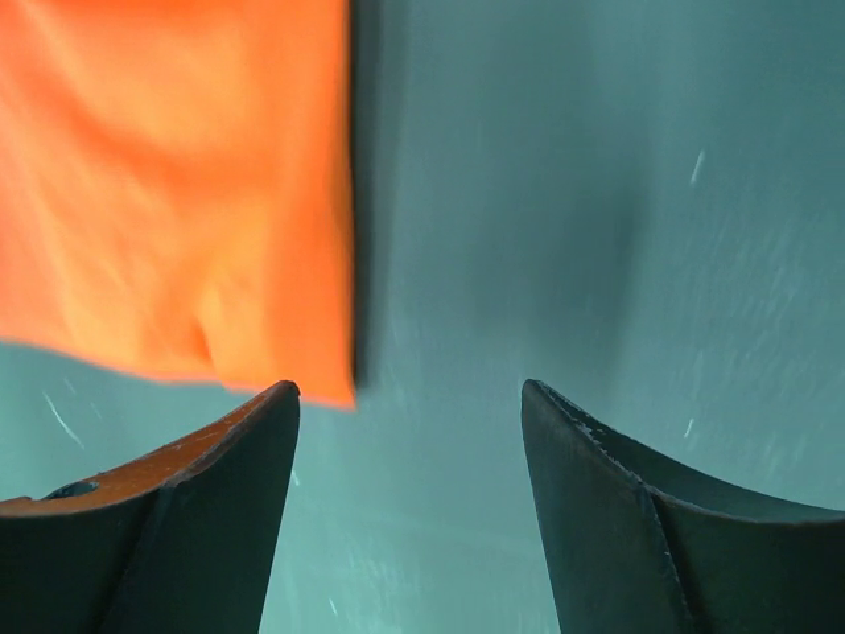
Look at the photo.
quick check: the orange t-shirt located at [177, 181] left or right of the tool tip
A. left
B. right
A
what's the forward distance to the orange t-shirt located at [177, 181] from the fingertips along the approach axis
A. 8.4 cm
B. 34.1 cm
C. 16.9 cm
A
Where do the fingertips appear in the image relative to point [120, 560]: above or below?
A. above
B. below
A
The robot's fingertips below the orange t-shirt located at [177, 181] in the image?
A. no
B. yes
B
